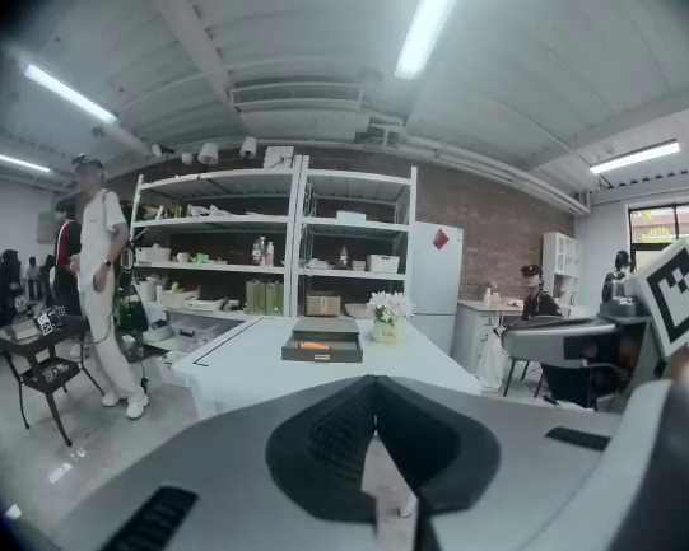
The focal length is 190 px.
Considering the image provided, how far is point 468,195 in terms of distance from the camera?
221.0cm

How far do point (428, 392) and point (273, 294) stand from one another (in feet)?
5.446

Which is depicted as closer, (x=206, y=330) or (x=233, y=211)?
(x=206, y=330)

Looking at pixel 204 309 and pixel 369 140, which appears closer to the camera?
pixel 204 309

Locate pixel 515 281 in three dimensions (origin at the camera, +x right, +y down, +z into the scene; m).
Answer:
(2.542, 0.070, 2.233)

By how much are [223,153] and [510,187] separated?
418.4 centimetres

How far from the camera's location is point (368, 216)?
86.11 inches

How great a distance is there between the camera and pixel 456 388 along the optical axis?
0.363m

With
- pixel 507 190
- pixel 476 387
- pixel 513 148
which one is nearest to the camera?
pixel 476 387

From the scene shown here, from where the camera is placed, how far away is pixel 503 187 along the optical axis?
220.7 cm

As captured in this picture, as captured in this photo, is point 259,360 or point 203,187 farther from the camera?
point 203,187

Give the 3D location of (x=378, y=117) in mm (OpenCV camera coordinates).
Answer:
(320, -1687, 1707)

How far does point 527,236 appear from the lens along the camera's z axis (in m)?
2.216

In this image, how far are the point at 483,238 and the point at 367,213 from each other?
64.61 inches

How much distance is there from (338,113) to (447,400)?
2.275m

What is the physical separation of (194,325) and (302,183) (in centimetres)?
174.1

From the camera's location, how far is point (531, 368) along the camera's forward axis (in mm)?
1403

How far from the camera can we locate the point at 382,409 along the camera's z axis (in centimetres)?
9.4

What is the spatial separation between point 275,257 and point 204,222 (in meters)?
0.837

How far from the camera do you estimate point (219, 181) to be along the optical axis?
167.0 cm

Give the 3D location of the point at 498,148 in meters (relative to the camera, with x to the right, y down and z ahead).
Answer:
(2.054, -1.810, 1.885)

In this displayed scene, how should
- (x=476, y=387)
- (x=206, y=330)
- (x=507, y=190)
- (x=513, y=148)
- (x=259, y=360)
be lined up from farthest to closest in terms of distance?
(x=507, y=190), (x=513, y=148), (x=206, y=330), (x=259, y=360), (x=476, y=387)

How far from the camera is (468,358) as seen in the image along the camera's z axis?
1750 mm
